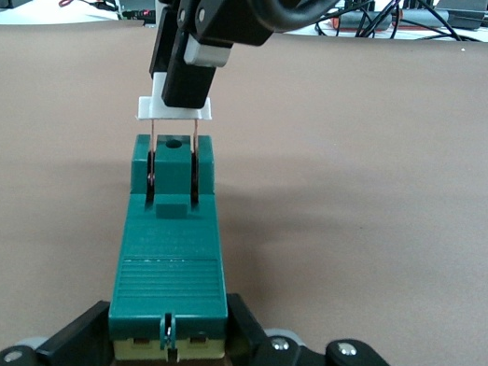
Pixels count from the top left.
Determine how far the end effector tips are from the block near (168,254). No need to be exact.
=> 34 mm
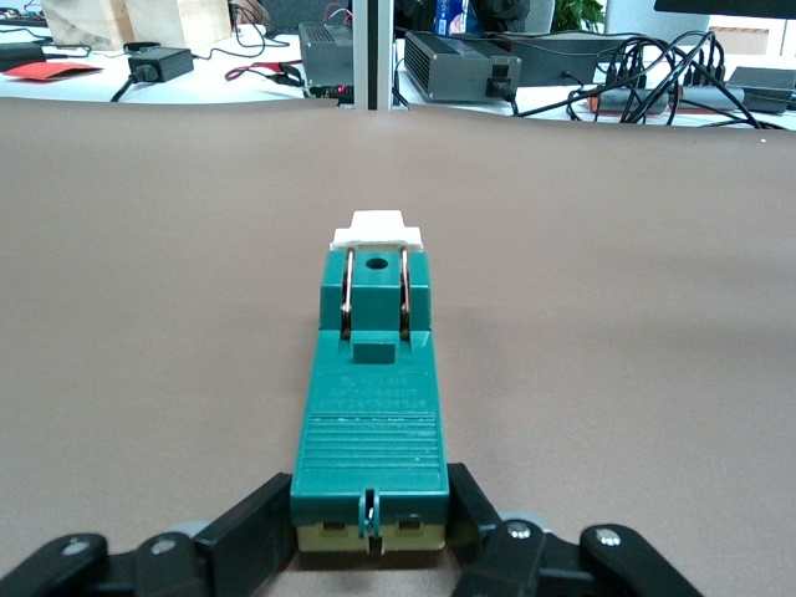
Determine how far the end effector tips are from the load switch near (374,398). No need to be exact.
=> 35 mm
